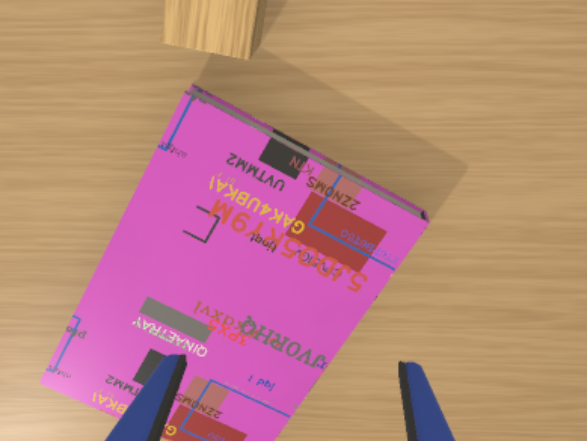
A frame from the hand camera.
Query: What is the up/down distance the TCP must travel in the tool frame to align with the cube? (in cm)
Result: Shift 9.5 cm up to line up.
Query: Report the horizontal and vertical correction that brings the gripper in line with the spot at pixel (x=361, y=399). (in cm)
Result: It needs 2.8 cm right and 13.4 cm down.
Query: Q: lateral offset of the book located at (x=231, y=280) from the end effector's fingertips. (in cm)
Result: Looks like 4.1 cm left.
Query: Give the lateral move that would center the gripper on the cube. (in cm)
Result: Looks like 3.6 cm left.
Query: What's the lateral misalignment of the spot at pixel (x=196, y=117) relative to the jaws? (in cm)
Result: That's 5.2 cm left.
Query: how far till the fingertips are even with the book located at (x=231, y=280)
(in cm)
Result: About 12.1 cm, forward only.
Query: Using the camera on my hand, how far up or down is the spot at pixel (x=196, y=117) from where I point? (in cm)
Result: I'd say 4.1 cm up.
